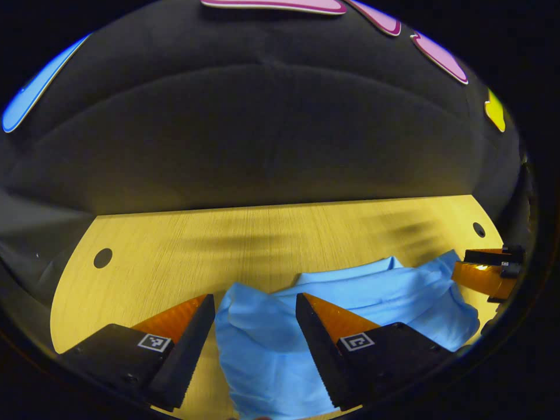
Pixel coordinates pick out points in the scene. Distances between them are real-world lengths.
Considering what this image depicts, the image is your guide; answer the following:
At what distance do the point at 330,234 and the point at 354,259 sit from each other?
0.204ft

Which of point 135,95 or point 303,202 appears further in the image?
point 303,202

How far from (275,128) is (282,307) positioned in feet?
0.73

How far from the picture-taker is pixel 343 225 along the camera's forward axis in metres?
0.30

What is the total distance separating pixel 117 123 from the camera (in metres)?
0.12

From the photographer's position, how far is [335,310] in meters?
0.11

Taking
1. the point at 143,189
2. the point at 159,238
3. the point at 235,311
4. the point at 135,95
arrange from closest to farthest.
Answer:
the point at 135,95
the point at 235,311
the point at 143,189
the point at 159,238

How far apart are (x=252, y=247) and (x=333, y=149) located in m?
0.19

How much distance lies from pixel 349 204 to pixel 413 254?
0.536 ft

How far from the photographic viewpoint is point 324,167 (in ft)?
0.82

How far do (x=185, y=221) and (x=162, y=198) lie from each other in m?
0.07

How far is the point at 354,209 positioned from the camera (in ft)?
1.09

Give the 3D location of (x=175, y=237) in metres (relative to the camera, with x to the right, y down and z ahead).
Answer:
(-0.179, 0.053, 0.289)

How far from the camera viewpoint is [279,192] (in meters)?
0.30

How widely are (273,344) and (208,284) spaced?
12.6 centimetres

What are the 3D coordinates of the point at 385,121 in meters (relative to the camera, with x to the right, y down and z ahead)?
(0.129, -0.118, 0.174)

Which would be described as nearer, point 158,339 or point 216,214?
point 158,339

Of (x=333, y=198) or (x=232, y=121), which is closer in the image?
(x=232, y=121)

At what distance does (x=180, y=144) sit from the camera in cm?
17.9

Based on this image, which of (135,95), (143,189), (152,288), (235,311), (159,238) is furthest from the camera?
(159,238)

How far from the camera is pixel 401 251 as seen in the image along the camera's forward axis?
25.5 cm

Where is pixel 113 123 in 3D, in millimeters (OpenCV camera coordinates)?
(-174, -110, 120)

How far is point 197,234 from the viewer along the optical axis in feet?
0.97
